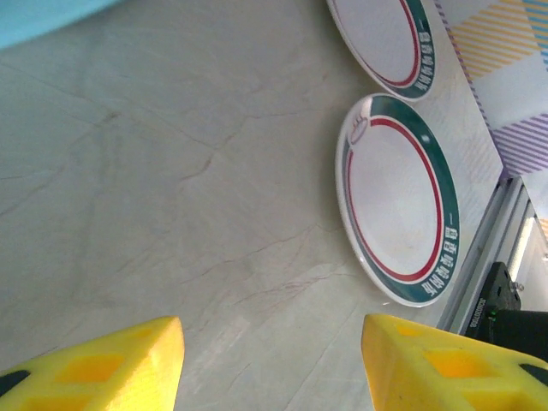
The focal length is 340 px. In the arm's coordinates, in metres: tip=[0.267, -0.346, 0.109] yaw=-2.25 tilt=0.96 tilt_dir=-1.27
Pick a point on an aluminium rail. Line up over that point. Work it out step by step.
Aluminium rail: at (488, 257)
Where the gripper would land: (159, 323)
Error right in the picture ≈ 0.414 m
Error up in the picture ≈ 0.064 m
Picture right, in the arm's axes = (cos(yaw), sin(yaw)) = (cos(-2.25), sin(-2.25)) = (-0.628, -0.778)
Picture up, in the arm's axes = (-sin(yaw), cos(yaw)) = (0.778, -0.628)
Move = error right · picture right + error up · picture up = 0.414 · (-0.628, -0.778) + 0.064 · (0.778, -0.628) = (-0.210, -0.362) m
Target = tip + move = (0.267, -0.346) + (-0.210, -0.362) = (0.057, -0.708) m
Length of the move = √((-0.210)² + (-0.362)²) = 0.419 m
Lined up already (within 0.02 m)? 0.419 ≥ 0.02, so no
